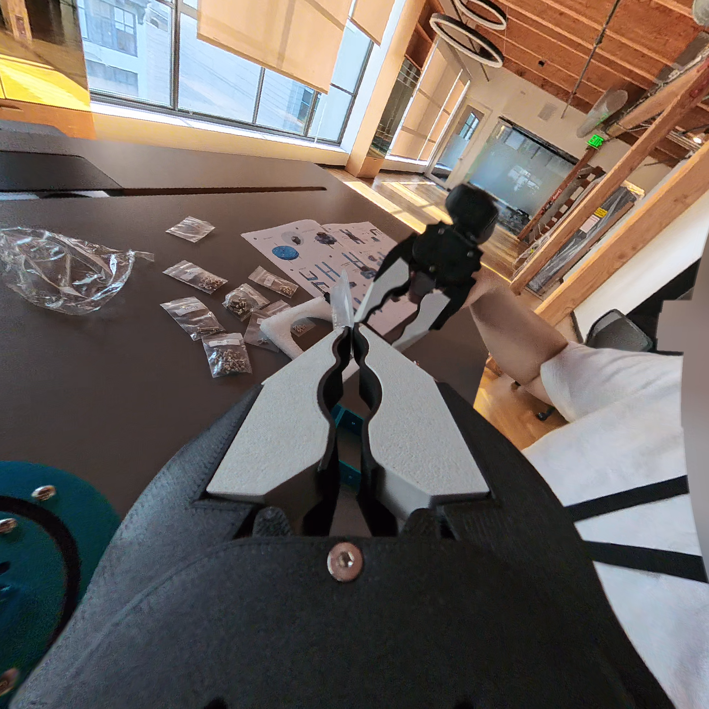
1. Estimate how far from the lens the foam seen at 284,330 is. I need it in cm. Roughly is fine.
That's 35 cm.
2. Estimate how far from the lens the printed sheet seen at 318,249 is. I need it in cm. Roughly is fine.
That's 54 cm.
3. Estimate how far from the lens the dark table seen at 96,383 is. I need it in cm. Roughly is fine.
That's 24 cm.
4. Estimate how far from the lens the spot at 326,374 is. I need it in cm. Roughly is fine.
That's 10 cm.
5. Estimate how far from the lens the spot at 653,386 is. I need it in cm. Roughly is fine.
That's 31 cm.
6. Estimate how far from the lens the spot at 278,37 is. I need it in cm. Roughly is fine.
That's 349 cm.
